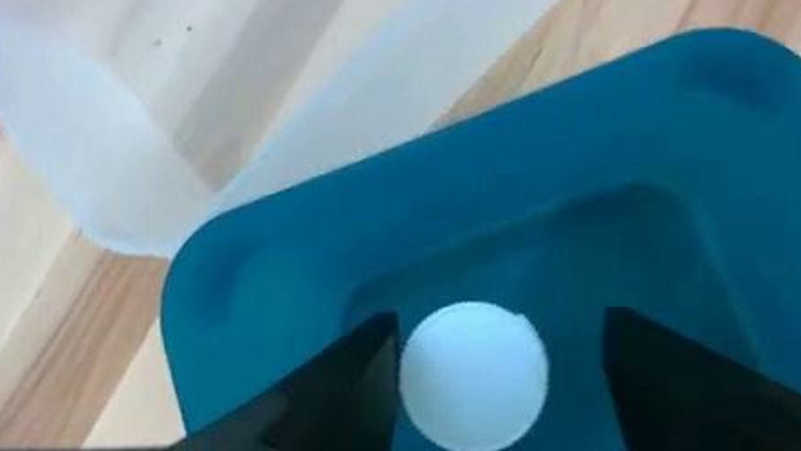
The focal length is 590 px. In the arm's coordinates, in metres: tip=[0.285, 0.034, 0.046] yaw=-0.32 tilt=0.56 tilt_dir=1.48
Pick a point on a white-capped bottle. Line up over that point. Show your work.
White-capped bottle: pixel (475, 376)
Spot straight below the gripper: (498, 335)
Offset right in the picture ≈ -0.003 m
Offset up in the picture ≈ -0.007 m
Picture right, in the arm's axes = (cos(yaw), sin(yaw)) = (cos(-0.32), sin(-0.32)) = (0.949, -0.315)
Picture up, in the arm's axes = (-sin(yaw), cos(yaw)) = (0.315, 0.949)
Move = offset right * picture right + offset up * picture up = -0.003 * (0.949, -0.315) + (-0.007) * (0.315, 0.949) = (-0.005, -0.006) m
Goal = tip + move = (0.285, 0.034) + (-0.005, -0.006) = (0.280, 0.028) m
Length of the move = sqrt((-0.005)^2 + (-0.006)^2) = 0.008 m
Lined up already (within 0.02 m)? 0.008 < 0.02, so yes
